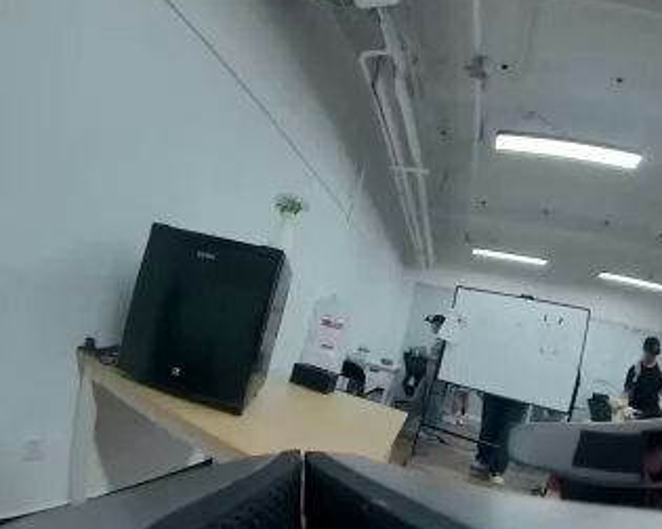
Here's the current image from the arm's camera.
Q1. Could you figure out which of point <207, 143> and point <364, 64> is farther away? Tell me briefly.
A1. Point <364, 64> is the more distant one.

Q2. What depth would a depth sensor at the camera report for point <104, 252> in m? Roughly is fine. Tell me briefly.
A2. The depth is 1.0 m.

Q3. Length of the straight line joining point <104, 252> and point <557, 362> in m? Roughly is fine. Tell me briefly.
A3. approx 3.2 m

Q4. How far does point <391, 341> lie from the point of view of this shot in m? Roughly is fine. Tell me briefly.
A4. Around 5.2 m.

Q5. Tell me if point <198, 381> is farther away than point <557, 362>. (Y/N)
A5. N

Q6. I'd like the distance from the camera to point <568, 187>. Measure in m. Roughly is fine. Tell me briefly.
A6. 4.0 m, roughly.

